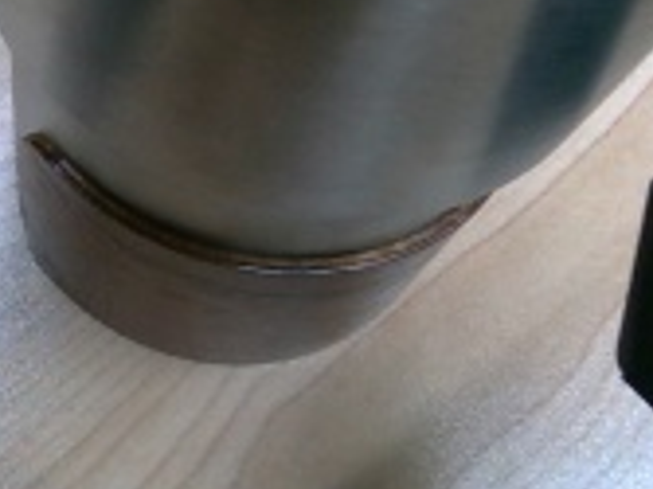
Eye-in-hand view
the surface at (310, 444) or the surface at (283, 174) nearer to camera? the surface at (283, 174)
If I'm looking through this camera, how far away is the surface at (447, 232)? roughly 10.4 cm
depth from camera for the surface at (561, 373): roughly 13.6 cm
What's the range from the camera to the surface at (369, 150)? roughly 7.0 cm
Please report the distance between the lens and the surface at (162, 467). roughly 11.1 cm
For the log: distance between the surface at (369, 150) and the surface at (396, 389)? roughly 6.3 cm
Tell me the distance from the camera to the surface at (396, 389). roughly 12.6 cm
